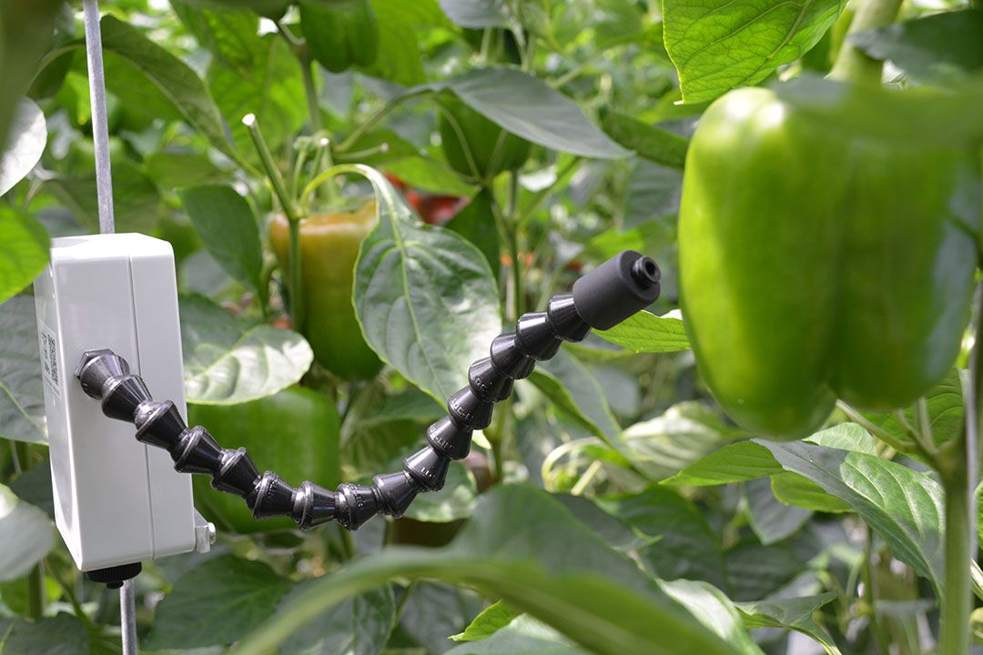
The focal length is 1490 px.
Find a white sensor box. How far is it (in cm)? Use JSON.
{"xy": [90, 443], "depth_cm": 54.8}
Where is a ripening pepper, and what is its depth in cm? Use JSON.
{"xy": [330, 286], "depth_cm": 75.5}
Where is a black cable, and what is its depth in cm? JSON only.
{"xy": [441, 439], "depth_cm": 55.3}
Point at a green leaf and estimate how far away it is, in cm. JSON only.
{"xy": [421, 295], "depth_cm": 70.3}
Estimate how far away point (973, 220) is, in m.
0.44
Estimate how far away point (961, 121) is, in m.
0.39
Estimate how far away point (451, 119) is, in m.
0.84
